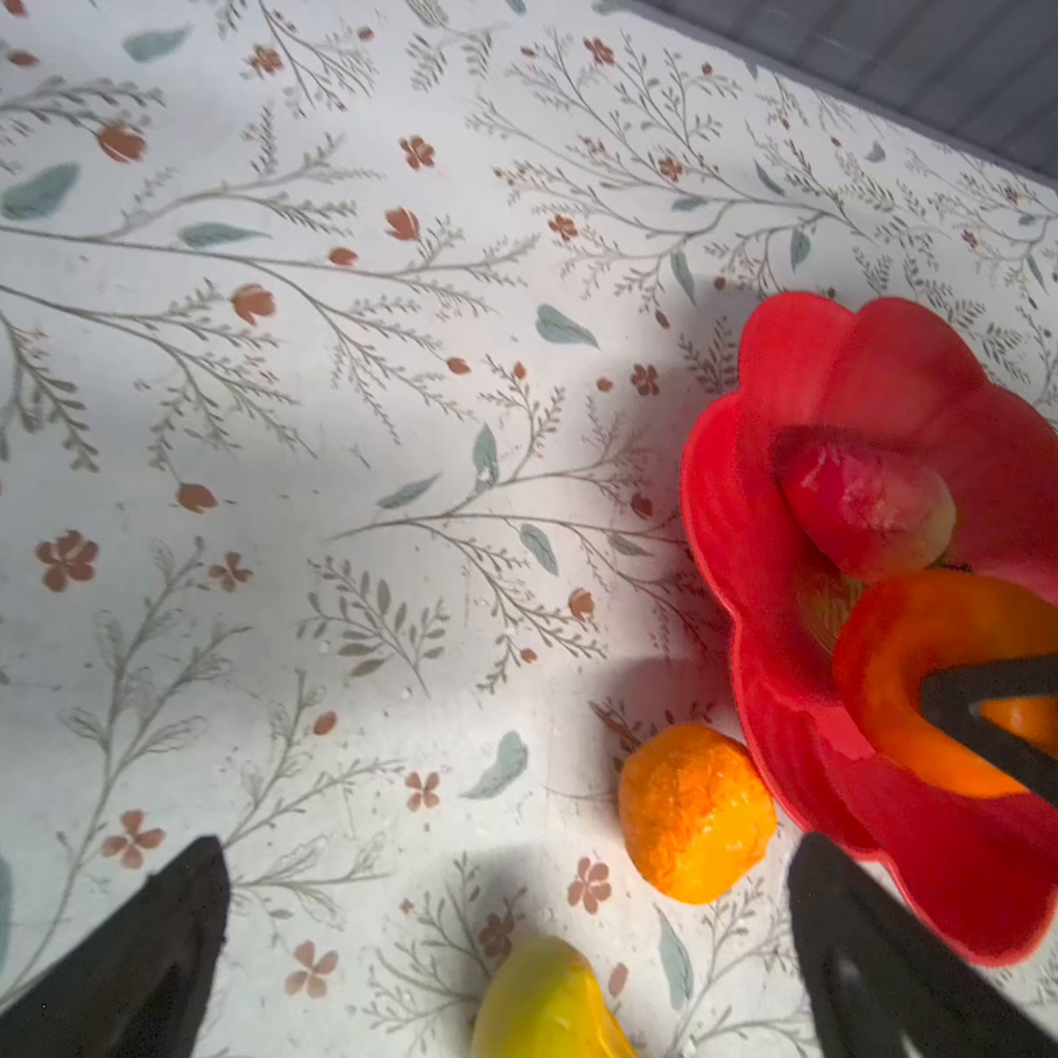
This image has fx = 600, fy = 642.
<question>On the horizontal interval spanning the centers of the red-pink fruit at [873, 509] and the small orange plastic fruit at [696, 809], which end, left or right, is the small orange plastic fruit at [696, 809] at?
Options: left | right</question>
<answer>left</answer>
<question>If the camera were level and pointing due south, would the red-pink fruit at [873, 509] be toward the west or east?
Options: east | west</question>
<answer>west</answer>
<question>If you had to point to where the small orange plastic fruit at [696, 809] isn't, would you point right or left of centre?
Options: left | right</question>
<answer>left</answer>
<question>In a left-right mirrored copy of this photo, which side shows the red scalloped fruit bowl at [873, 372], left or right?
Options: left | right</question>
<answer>left</answer>
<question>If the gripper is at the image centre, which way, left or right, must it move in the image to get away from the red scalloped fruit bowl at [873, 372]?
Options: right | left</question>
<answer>left</answer>
